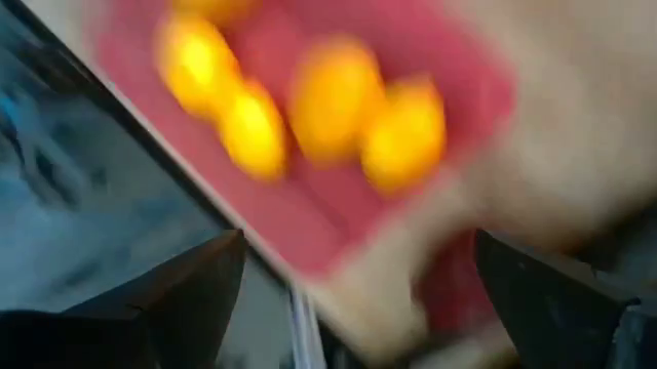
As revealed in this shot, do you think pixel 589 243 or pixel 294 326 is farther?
pixel 294 326

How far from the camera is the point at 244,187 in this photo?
0.283 m

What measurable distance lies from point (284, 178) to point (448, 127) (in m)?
0.140

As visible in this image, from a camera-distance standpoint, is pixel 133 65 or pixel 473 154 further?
pixel 133 65

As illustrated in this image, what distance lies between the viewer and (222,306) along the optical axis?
0.292 feet

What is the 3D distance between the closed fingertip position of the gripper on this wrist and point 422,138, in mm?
128

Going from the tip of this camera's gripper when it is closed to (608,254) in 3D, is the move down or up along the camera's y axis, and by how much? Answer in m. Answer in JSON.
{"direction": "down", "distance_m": 0.027}

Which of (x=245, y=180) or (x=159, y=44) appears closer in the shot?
(x=245, y=180)

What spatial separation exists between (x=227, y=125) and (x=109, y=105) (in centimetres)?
19.4

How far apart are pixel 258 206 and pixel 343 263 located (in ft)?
0.313

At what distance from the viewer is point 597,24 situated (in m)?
0.206

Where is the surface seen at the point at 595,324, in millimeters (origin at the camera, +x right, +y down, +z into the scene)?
(51, 27, 64)

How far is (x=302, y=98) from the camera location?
0.790 feet

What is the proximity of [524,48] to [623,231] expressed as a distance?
5.48 inches

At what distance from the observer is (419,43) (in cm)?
24.2

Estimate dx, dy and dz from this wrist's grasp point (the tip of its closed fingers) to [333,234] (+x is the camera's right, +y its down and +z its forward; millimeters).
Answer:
(-12, 23, 181)

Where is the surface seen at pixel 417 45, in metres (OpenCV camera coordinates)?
(0.060, -0.103, 0.243)

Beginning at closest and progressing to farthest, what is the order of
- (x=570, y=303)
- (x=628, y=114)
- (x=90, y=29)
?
(x=570, y=303), (x=628, y=114), (x=90, y=29)

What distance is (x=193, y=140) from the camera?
285 millimetres

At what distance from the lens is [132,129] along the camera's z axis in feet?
1.194

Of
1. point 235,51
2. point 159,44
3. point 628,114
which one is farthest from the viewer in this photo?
point 159,44

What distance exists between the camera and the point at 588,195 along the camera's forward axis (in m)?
0.230

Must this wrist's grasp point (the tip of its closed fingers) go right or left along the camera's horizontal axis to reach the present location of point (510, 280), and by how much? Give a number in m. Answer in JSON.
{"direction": "right", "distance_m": 0.036}

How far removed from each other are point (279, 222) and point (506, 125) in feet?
0.623

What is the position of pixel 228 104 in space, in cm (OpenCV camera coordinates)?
(-8.5, -6.5, 26.5)

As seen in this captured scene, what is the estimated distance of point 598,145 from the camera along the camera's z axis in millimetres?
221

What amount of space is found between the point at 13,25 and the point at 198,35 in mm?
302
